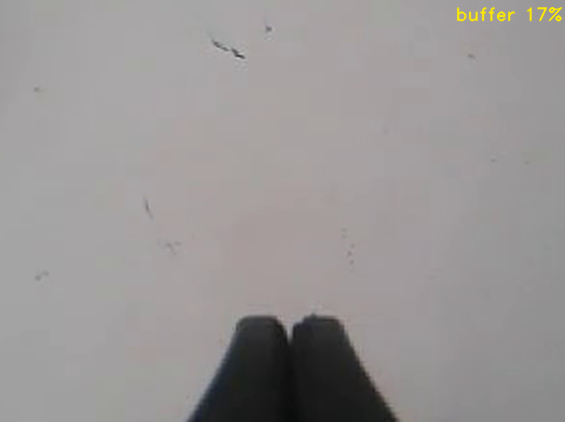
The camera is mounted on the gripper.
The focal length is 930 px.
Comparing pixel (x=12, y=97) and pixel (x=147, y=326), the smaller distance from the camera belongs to pixel (x=147, y=326).
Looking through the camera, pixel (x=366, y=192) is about 0.275 metres away.
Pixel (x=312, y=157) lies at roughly 0.284 metres from the camera.
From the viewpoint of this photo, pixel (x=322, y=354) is 0.106 metres away.
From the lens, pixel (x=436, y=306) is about 0.251 metres away.
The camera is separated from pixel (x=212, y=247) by 0.265 metres.
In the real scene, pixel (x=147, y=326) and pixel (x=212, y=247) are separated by 0.029 metres, point to point.
